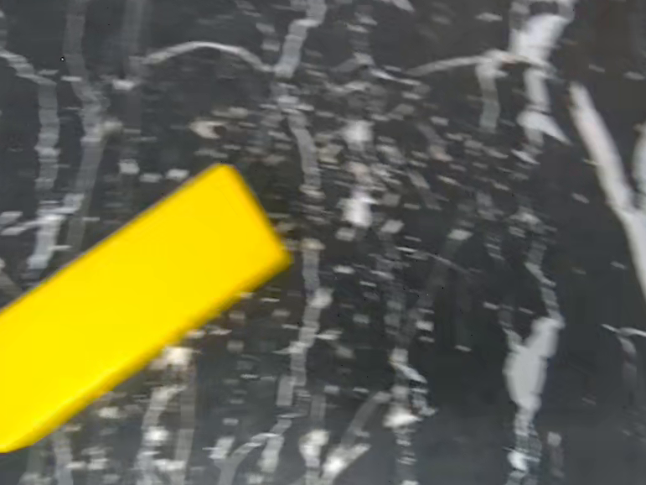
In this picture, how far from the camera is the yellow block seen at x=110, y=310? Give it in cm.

16.6

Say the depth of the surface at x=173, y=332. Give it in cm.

16.4

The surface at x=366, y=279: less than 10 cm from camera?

No

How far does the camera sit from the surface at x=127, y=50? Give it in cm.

19.1

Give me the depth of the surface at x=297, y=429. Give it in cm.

17.0

